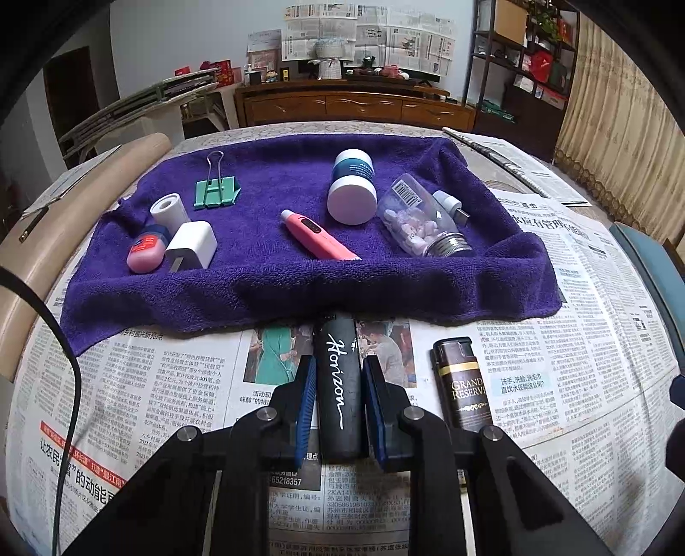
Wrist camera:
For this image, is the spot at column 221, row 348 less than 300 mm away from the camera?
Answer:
yes
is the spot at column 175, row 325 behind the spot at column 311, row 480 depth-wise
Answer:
yes
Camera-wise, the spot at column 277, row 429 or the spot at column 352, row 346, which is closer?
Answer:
the spot at column 277, row 429
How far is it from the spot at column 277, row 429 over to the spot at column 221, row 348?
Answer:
~76 mm
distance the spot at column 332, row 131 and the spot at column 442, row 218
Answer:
~321 mm
